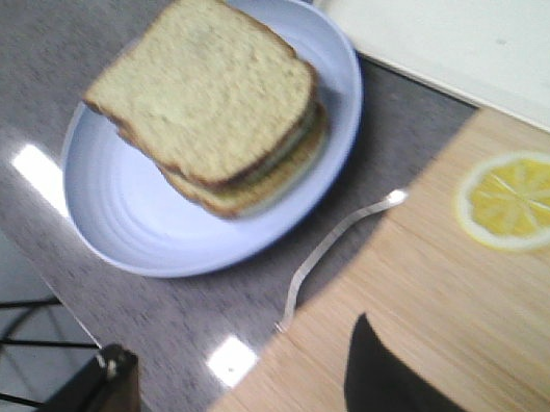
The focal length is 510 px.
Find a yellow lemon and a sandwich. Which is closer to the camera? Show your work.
Yellow lemon: pixel (509, 198), depth ~ 26.4 cm
Sandwich: pixel (212, 94), depth ~ 32.1 cm
Comparison: 26.4 < 32.1
Closer: yellow lemon
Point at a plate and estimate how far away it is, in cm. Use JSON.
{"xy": [126, 212], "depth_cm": 38.7}
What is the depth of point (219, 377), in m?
0.314
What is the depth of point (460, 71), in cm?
31.7
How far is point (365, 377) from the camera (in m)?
0.099
